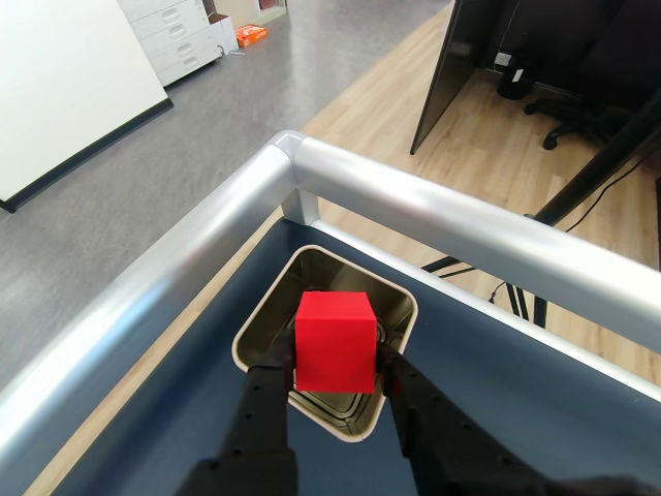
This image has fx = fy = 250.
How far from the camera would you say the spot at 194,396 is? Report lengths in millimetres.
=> ~170 millimetres.
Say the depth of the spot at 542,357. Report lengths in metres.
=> ~0.173 metres.
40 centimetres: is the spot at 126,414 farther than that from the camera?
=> Nope.
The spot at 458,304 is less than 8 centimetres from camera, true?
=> Nope.
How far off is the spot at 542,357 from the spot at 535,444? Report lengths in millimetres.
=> ~54 millimetres.
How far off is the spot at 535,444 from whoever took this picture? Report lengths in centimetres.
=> ~15.5 centimetres.
